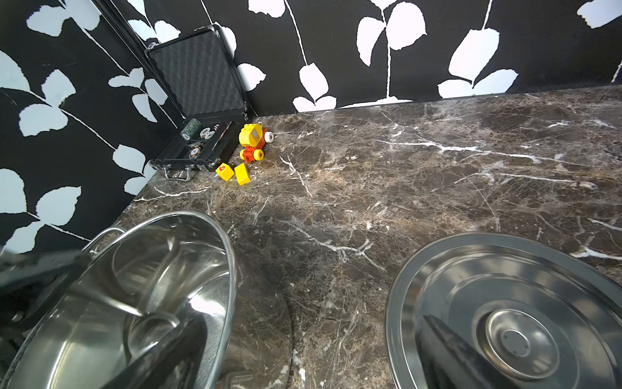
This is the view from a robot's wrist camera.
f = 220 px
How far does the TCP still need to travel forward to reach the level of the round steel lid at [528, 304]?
approx. 10.8 centimeters
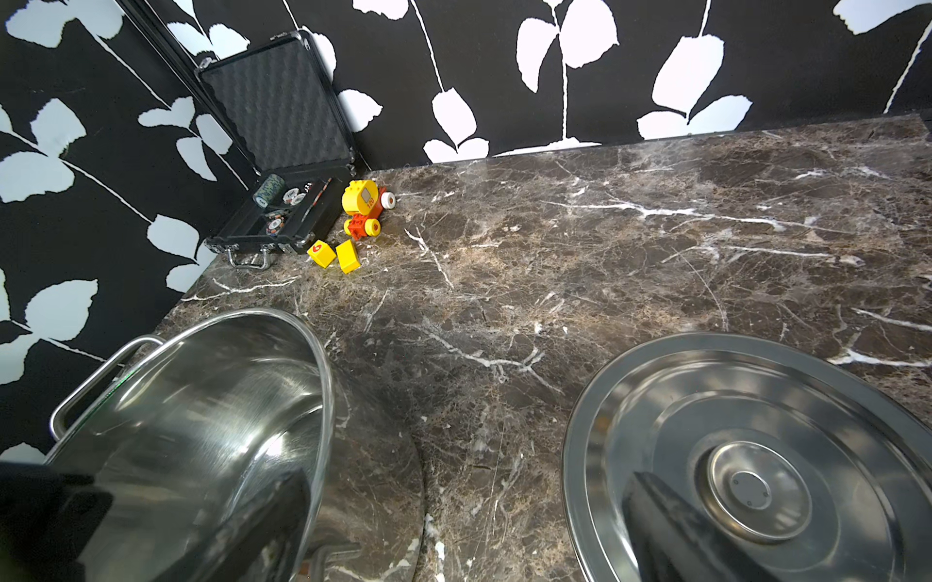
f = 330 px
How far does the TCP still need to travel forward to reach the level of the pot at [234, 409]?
approx. 17.8 centimeters
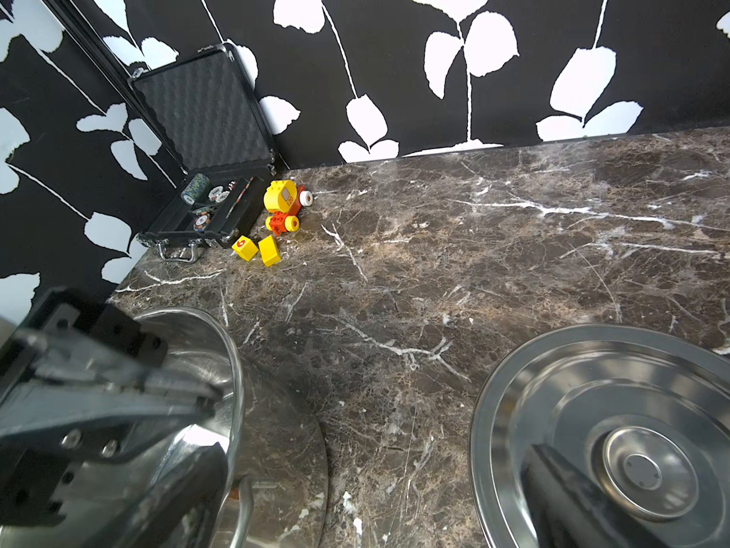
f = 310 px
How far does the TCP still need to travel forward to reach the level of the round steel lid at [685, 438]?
approx. 10.5 centimeters
